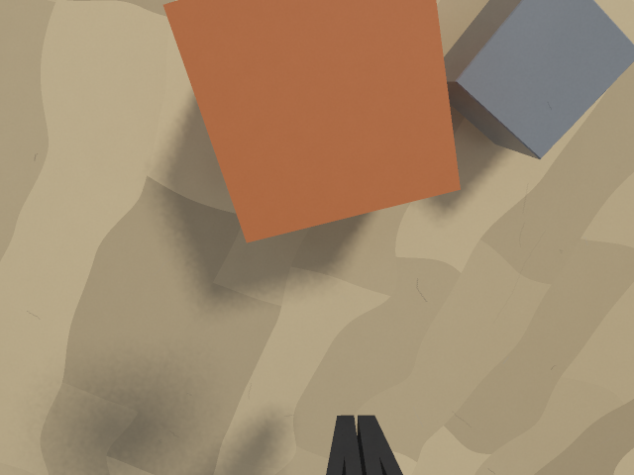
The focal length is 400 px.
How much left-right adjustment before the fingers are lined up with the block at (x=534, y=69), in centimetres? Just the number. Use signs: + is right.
4.3
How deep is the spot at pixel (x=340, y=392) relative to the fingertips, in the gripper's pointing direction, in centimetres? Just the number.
5.4
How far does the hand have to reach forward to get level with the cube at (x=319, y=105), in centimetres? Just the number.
0.6
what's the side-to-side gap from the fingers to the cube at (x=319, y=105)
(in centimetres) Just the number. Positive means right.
-0.9
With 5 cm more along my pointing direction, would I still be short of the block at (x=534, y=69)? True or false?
false
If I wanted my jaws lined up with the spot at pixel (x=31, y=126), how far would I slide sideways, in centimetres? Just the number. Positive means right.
-9.9
